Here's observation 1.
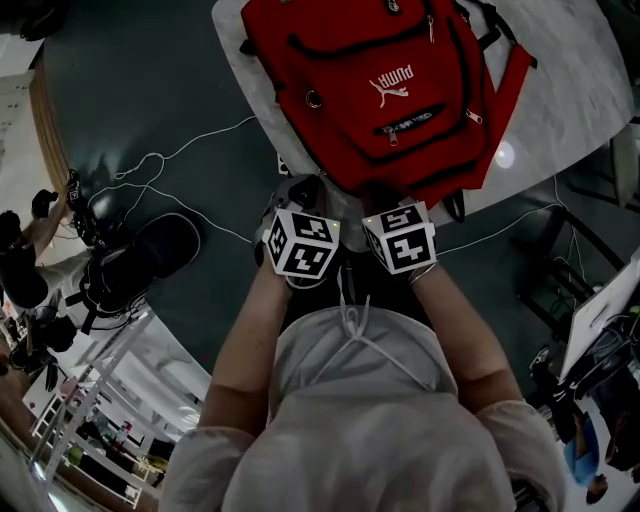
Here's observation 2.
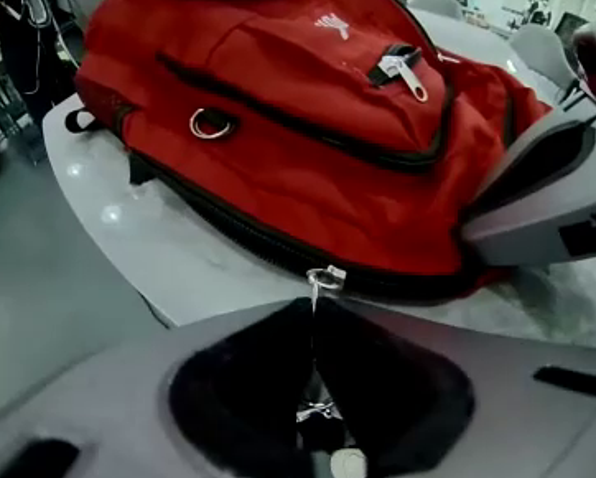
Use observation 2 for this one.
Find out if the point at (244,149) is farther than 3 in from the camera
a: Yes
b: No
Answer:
a
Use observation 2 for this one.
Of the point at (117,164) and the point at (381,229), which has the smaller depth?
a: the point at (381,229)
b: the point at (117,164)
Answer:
a
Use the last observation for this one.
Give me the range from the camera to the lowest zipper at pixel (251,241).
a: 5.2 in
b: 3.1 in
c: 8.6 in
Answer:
a
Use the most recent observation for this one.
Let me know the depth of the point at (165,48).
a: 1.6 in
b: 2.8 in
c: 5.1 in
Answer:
c
